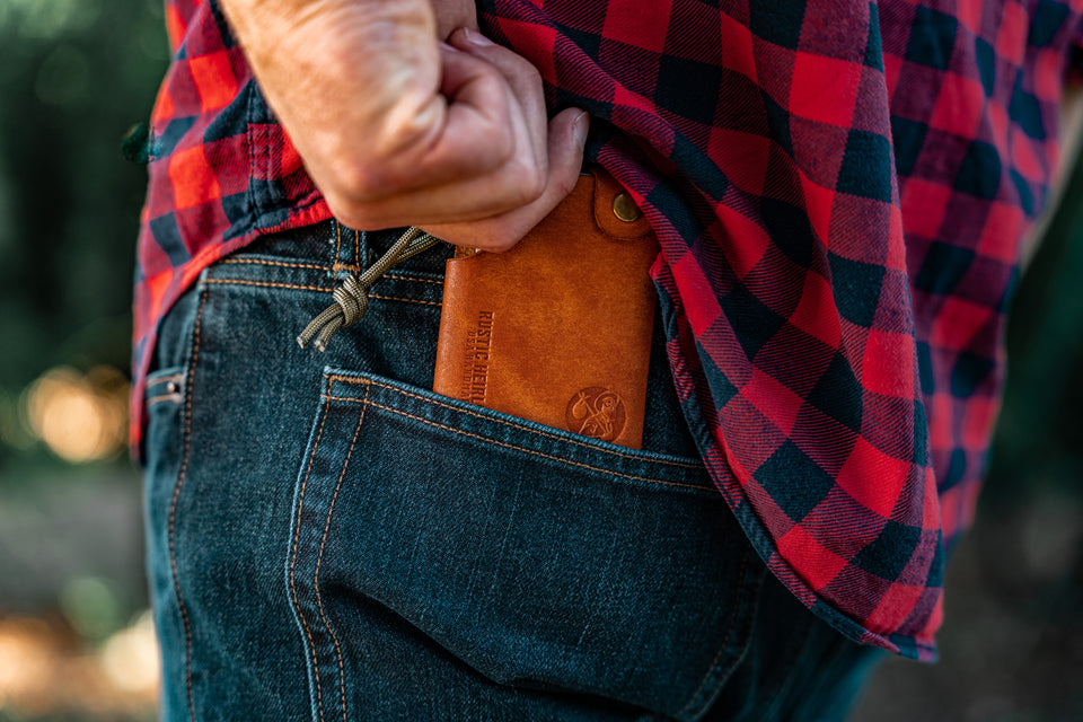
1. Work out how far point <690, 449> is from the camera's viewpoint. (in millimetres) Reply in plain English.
From the viewpoint of this photo, point <690, 449> is 379 millimetres away.
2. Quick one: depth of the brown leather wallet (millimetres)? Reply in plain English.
Relative to the camera, the brown leather wallet sits at a depth of 358 millimetres.
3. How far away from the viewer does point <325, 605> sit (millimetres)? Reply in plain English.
The photo places point <325, 605> at a depth of 362 millimetres.
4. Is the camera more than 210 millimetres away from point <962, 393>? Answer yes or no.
Yes.
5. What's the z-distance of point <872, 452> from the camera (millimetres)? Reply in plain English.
From the viewpoint of this photo, point <872, 452> is 356 millimetres away.
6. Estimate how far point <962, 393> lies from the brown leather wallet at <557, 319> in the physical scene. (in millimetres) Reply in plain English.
The estimated distance from point <962, 393> to the brown leather wallet at <557, 319> is 231 millimetres.
